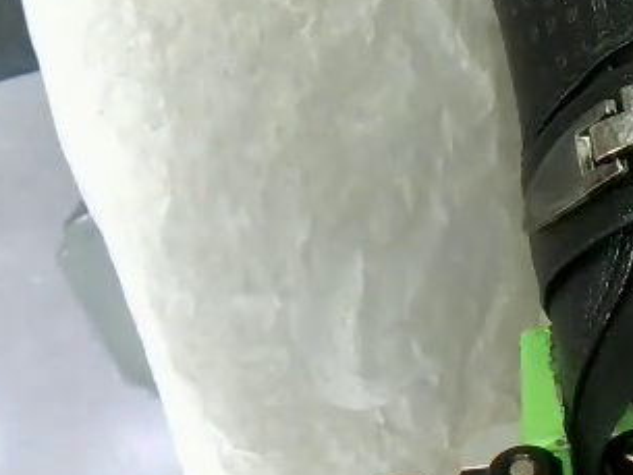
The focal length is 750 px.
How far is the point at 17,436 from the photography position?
1.613 metres

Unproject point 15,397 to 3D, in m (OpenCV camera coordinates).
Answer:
(-0.676, 0.349, 1.558)

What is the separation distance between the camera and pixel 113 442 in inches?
61.01

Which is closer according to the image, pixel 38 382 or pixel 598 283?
pixel 598 283

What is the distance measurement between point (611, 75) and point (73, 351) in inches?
58.41

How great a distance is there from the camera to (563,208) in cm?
11.0

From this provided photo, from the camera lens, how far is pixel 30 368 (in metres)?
1.507

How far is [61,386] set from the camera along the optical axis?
1.511 metres

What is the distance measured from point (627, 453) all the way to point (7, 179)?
1370 mm

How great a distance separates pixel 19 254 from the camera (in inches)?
54.51

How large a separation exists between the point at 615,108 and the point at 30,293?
1462mm

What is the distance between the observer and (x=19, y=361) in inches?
59.31

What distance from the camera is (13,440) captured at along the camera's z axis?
162.3 centimetres

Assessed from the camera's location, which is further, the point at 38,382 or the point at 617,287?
the point at 38,382

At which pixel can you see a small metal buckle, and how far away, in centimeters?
(631,110), 9.7 centimeters

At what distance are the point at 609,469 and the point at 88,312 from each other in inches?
34.13

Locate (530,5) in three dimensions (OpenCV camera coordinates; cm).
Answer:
(3.5, -3.9, 11.7)
